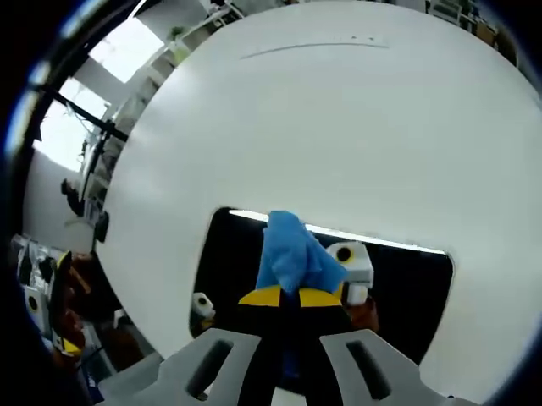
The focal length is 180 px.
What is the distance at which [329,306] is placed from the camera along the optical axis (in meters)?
0.080

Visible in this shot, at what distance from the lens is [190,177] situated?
0.211 meters

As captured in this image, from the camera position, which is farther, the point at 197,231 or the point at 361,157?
the point at 197,231

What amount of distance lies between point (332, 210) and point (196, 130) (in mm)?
233

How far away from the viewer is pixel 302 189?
15.3 centimetres

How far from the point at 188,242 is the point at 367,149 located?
0.211m

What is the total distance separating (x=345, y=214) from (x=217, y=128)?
0.198 metres

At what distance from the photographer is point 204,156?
21.2 centimetres

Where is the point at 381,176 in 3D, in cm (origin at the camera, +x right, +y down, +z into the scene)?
(8.4, -2.6, 13.2)

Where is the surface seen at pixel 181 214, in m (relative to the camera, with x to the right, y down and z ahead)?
(-0.124, 0.010, 0.199)

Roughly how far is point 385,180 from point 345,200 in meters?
0.039

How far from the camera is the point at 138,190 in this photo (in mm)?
269

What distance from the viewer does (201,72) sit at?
337 millimetres

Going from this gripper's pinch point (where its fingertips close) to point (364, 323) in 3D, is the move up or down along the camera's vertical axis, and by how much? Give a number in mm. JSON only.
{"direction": "down", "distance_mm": 31}

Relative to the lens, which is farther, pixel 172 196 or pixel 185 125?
pixel 185 125

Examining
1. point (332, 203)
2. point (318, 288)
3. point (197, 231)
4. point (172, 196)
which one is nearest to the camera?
point (318, 288)

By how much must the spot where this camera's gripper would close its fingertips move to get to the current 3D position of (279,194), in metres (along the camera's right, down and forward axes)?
(-0.012, -0.067, 0.032)

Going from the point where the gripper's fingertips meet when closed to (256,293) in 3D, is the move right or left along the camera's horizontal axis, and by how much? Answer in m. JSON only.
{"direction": "left", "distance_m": 0.026}

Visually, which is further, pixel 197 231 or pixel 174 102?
pixel 174 102

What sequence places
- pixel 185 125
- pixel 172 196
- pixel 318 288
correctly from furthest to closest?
1. pixel 185 125
2. pixel 172 196
3. pixel 318 288

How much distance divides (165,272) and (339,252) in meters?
0.211

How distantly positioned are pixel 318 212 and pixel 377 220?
0.160ft

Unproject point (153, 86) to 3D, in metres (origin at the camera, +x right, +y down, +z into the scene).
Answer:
(-3.164, -2.984, 2.811)

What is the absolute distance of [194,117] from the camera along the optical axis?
25.7cm

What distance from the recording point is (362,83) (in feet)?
0.534

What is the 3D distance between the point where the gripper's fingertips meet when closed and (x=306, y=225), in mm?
44

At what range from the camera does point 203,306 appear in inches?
5.95
